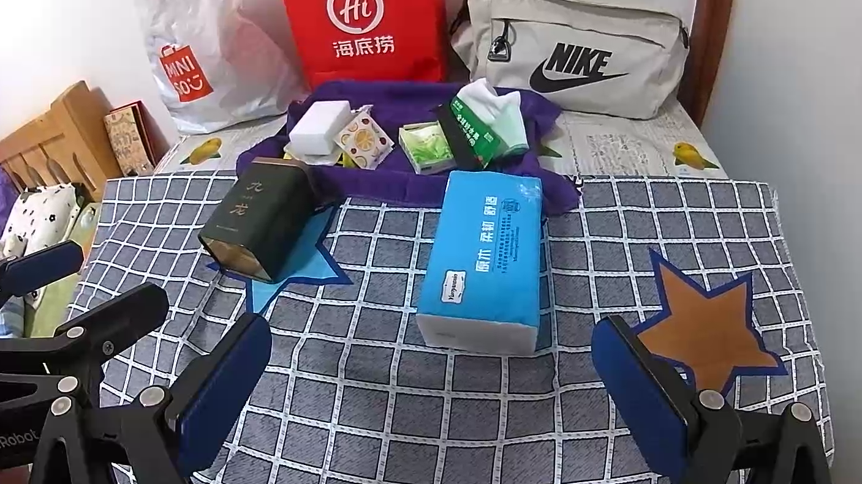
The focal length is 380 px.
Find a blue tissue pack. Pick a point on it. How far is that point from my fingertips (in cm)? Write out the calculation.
Where the fingertips would meet: at (434, 312), depth ≈ 12.9 cm
Blue tissue pack: at (480, 293), depth ≈ 26.3 cm
Ahead = object depth - fingertip depth = 26.3 - 12.9 = 13.4 cm
Right of the fingertips ≈ 3.3 cm
Down from the fingertips ≈ 2.4 cm
Straight-line distance = √(ahead² + right² + down²) = √(13.4² + 3.3² + 2.4²) = 14.0 cm
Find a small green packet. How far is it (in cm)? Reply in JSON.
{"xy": [486, 144], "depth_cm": 41.9}
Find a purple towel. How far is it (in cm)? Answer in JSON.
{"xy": [398, 102], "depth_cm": 54.9}
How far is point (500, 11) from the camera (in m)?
0.478
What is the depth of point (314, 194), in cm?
40.8
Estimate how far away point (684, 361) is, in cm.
24.5
